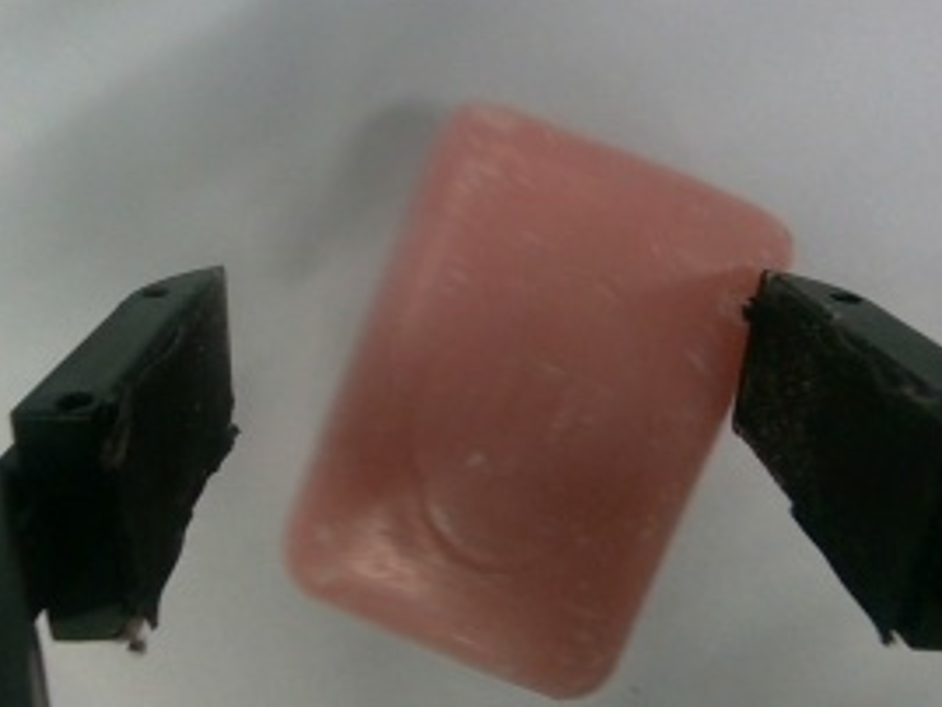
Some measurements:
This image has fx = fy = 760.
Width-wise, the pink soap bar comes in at 2.0 inches.
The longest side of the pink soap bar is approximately 3.0 inches.
